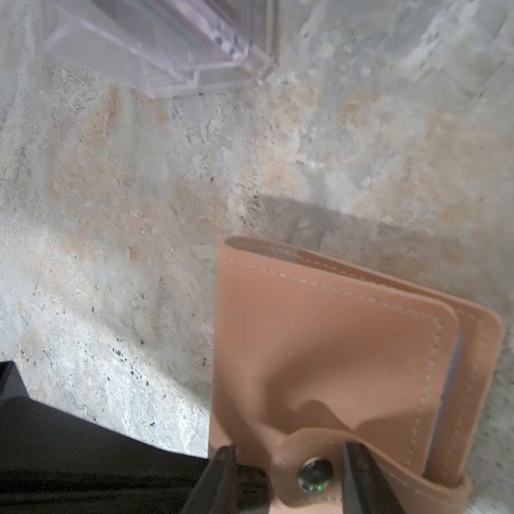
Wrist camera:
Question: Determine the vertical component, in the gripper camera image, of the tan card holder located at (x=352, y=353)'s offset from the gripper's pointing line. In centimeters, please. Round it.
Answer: That's 3 cm up, gripper frame.

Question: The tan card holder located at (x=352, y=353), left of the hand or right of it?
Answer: Right, I think.

